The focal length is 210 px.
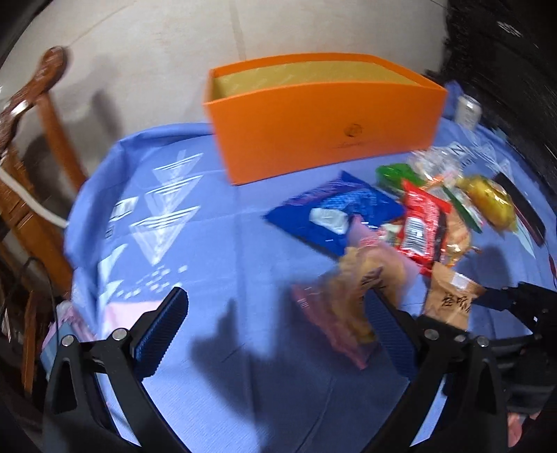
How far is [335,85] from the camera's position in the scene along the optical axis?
0.18m

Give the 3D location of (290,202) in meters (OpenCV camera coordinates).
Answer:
(0.014, -0.025, 0.198)

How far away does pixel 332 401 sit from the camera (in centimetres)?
11.9

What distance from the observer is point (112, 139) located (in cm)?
33.6

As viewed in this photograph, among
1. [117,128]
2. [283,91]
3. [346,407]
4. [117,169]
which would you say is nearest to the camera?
[346,407]

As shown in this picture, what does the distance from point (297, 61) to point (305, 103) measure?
0.743 ft

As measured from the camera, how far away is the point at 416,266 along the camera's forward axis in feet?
0.49

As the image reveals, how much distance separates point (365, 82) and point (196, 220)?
0.818 ft

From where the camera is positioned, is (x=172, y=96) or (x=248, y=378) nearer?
(x=248, y=378)

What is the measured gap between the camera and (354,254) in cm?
16.5

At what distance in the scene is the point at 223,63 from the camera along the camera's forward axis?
296 millimetres

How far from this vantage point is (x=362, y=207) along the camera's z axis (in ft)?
0.59

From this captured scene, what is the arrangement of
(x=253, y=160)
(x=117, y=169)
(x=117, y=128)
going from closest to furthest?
1. (x=253, y=160)
2. (x=117, y=169)
3. (x=117, y=128)

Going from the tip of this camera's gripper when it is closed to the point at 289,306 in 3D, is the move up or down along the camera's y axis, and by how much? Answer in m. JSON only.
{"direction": "down", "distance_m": 0.029}

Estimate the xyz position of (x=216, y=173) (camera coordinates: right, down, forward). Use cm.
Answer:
(-8.3, -7.9, 28.8)

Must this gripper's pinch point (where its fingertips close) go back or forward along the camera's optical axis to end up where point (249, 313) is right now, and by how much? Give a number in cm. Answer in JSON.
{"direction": "forward", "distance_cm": 4.1}

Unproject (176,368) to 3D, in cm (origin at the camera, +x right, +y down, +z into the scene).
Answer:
(-8.6, 12.2, 14.4)

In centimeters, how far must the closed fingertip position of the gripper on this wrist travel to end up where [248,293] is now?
6.1

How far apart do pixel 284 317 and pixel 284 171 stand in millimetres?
175

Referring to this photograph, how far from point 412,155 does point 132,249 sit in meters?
0.42

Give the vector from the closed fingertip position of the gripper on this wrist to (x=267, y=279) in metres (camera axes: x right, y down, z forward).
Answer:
(-0.007, 0.010, 0.058)

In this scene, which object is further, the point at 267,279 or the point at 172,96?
the point at 172,96

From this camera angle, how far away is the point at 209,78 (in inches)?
9.49

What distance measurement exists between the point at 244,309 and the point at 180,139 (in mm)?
344

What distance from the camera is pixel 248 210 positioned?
0.24m

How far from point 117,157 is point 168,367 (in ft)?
1.15

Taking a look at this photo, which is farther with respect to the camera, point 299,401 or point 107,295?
point 107,295
